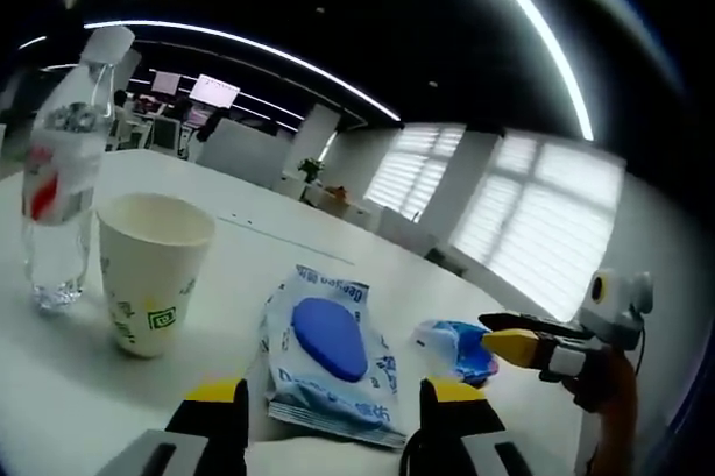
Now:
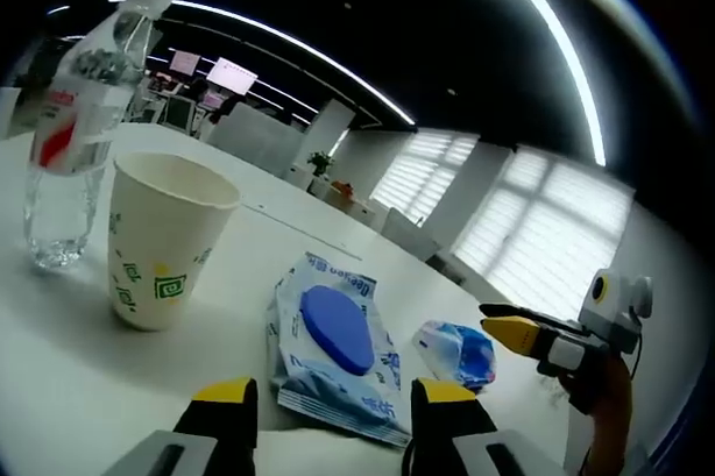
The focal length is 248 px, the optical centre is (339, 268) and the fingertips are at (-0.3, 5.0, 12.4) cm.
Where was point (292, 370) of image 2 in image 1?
[281, 385]
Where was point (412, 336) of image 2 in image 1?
[409, 337]
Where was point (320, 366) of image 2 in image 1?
[311, 377]
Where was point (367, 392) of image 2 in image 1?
[360, 398]
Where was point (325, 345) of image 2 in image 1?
[317, 355]
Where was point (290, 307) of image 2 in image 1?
[280, 323]
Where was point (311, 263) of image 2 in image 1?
[302, 276]
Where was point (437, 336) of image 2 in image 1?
[433, 335]
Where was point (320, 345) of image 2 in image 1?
[312, 355]
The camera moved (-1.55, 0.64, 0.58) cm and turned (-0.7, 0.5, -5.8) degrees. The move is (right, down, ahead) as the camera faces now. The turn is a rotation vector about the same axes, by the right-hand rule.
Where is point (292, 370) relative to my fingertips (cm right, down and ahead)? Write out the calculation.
Match in image 1: (281, 385)
Lens distortion: too large to triangulate
Depth ≈ 11.6 cm
Right of the camera ≈ -2.3 cm
Down from the camera ≈ 5.2 cm
Offset = (right, down, depth) − fingertips = (-2.3, 5.2, 11.6) − (-0.3, 5.0, 12.4) = (-2.0, 0.2, -0.8) cm
Between the fingers? maybe
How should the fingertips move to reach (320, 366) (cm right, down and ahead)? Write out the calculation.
Match in image 1: (311, 377)
Lens distortion: too large to triangulate
Depth ≈ 15.1 cm
Right of the camera ≈ -1.2 cm
Down from the camera ≈ 6.3 cm
Offset = (right, down, depth) − fingertips = (-1.2, 6.3, 15.1) − (-0.3, 5.0, 12.4) = (-0.9, 1.3, 2.7) cm
Between the fingers? no
